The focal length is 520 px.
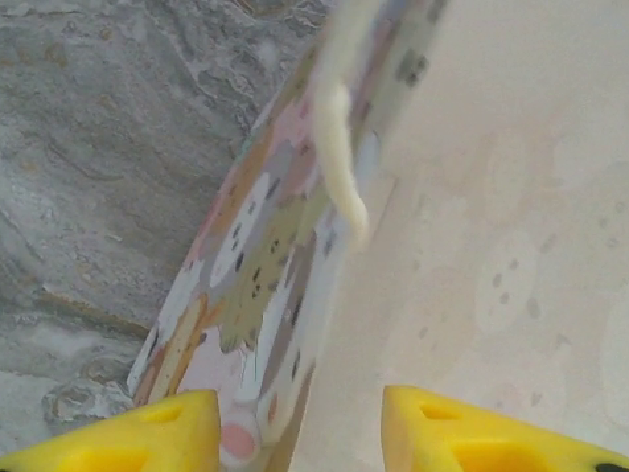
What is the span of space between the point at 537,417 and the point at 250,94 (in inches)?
10.44

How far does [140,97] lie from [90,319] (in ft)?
0.478

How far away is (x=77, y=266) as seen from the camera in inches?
12.14

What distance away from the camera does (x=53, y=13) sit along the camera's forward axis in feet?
1.050

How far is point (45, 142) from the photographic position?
0.310 meters

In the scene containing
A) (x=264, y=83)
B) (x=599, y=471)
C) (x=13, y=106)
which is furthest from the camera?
(x=264, y=83)

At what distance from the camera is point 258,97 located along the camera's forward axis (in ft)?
1.198

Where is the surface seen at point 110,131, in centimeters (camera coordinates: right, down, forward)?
(-13.1, -6.7, 32.4)

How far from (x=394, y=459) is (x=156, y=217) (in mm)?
274

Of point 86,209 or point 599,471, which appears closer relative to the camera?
point 599,471

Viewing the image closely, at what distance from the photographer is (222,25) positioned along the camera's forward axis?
36.0 cm

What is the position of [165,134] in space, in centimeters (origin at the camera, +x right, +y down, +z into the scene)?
(-9.8, -6.7, 33.7)

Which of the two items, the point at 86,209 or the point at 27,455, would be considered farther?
the point at 86,209

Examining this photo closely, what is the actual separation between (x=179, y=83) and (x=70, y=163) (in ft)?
0.290

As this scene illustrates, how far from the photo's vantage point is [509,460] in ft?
0.236

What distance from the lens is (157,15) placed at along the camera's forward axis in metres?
0.344

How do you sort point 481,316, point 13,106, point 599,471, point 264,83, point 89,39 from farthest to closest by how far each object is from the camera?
point 264,83 → point 89,39 → point 13,106 → point 481,316 → point 599,471

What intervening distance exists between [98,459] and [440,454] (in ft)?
0.150

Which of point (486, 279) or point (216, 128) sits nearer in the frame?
point (486, 279)

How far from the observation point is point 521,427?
0.243ft

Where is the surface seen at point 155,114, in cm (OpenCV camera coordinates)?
(-10.5, -8.0, 33.6)

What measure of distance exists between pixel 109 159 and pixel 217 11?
0.434ft

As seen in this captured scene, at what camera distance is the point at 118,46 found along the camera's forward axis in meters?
0.332
